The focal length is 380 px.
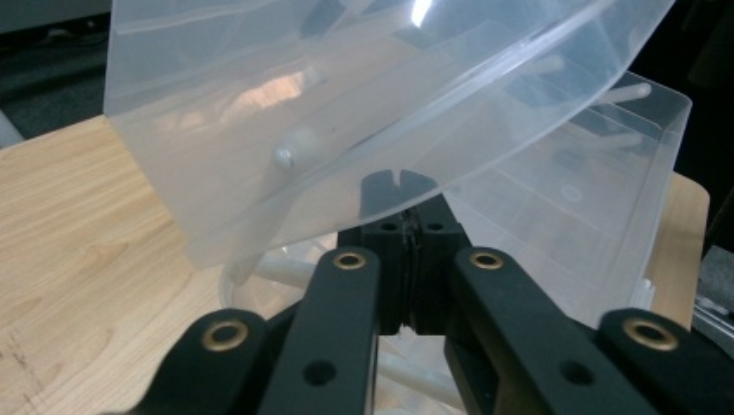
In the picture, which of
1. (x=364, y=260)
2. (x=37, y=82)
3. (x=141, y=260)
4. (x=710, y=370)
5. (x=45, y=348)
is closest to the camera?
(x=710, y=370)

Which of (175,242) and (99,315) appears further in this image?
(175,242)

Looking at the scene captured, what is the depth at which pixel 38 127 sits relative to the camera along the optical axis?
4.216 feet

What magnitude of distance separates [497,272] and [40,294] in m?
0.337

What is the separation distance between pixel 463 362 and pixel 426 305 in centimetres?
1.4

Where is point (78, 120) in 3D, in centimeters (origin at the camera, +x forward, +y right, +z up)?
(134.3, -103.5, 31.3)

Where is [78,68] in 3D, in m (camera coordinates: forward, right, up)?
(1.538, -1.185, 0.574)

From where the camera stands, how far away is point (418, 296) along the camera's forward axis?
82 mm

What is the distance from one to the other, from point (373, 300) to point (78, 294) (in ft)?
1.013

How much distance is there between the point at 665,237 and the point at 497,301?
47.2 centimetres

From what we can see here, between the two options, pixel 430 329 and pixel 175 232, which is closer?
pixel 430 329

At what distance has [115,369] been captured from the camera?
0.815 ft

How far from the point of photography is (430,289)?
82 millimetres

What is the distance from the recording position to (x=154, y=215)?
13.28 inches

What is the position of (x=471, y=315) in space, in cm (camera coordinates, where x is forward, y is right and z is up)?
(6.7, 1.9, -2.0)

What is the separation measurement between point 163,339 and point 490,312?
0.273m

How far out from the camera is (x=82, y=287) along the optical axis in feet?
0.927

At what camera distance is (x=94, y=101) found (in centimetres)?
142.1

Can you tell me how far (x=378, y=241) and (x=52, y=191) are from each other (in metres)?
0.384

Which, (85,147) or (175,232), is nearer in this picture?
(175,232)

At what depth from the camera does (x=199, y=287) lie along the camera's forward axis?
297mm

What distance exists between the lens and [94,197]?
1.115ft

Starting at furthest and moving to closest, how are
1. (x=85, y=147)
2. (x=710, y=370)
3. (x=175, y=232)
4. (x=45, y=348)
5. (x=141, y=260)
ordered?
(x=85, y=147) → (x=175, y=232) → (x=141, y=260) → (x=45, y=348) → (x=710, y=370)
